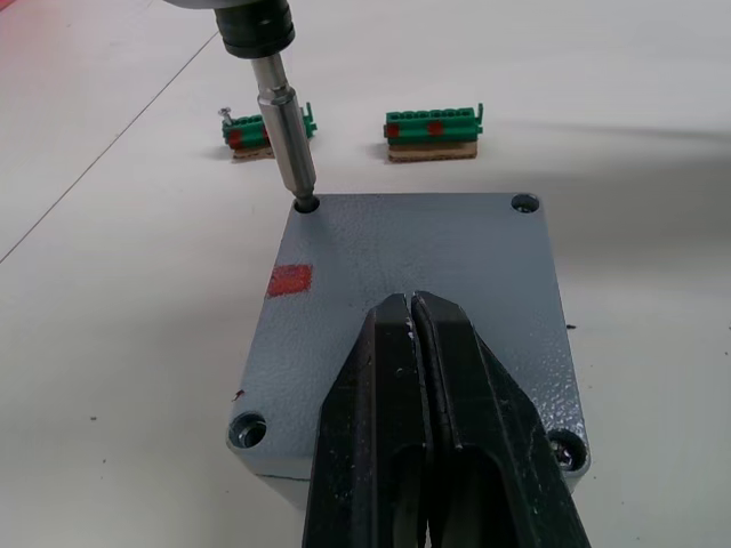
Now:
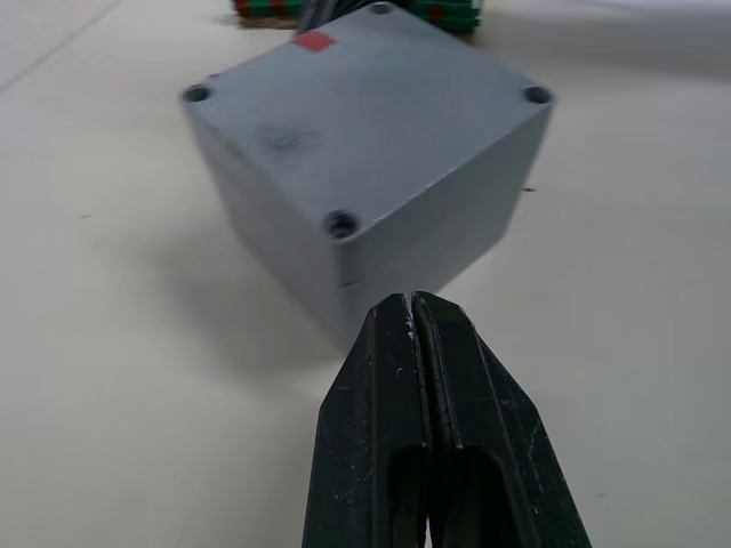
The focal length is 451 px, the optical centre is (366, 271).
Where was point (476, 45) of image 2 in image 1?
[477, 154]
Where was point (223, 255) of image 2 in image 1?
hidden
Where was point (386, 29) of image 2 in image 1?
[403, 208]
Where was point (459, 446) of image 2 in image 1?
on the gripper
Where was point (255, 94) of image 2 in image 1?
[275, 320]
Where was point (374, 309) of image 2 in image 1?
on the gripper
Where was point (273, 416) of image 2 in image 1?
out of view
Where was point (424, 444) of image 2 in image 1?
on the gripper
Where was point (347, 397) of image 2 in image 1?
on the gripper
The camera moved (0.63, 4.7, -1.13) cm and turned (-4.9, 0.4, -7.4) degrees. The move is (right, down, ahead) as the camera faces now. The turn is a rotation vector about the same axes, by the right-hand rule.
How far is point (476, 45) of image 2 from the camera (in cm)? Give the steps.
Same point in image 1: (477, 154)
Lens distortion: small
With the camera's turn undone = (477, 154) rotated by (4.9, -0.4, 7.4) degrees = (493, 128)
Disparity in y = 128 − 45 = 83 px
Pixels from centre = 128 − 271 = -143 px
Depth = (focal length × move down − pixels from centre × move ahead) / disparity = (451 × 4.7 − (-143) × (-1.13)) / 83 = (2119.7 − 161.59) / 83 = 1958.11 / 83 = 23.6 cm
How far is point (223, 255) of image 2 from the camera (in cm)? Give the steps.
Same point in image 1: hidden, so can't triangulate
Estimated depth ≈ 16.1 cm
